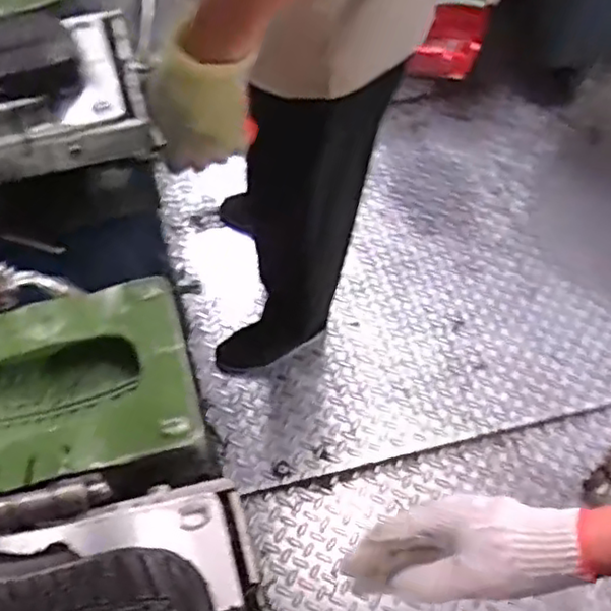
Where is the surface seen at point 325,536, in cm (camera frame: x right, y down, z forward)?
(3.8, 43.6, 125.7)

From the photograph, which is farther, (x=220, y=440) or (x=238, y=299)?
(x=238, y=299)

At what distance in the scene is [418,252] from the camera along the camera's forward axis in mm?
1653

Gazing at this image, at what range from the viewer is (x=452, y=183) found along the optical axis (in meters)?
1.77

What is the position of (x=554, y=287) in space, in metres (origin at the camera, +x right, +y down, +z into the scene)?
(0.550, -0.033, 1.615)

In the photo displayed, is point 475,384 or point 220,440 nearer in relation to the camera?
point 220,440

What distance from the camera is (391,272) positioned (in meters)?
1.62

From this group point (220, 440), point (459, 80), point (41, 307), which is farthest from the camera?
point (459, 80)

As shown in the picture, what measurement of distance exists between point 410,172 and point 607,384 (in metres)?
0.68

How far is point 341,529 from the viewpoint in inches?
49.90

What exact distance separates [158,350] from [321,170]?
0.55 meters

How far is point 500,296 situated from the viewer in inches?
62.38

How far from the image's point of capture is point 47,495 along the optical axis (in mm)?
488

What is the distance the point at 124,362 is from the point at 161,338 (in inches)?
1.58

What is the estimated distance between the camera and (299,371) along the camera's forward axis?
1.44 meters

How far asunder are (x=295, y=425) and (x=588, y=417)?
0.59 m

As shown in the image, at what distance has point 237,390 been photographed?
1.41m

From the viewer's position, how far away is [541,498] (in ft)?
4.37

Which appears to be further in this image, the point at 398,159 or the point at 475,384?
the point at 398,159

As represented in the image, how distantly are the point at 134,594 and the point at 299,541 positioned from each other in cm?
86.2

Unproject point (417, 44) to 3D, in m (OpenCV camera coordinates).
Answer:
(0.282, -0.672, 1.925)

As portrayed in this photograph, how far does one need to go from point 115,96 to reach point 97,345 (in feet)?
1.01

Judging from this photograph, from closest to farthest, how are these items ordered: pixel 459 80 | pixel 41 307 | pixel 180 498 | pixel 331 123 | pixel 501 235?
pixel 180 498
pixel 41 307
pixel 331 123
pixel 501 235
pixel 459 80
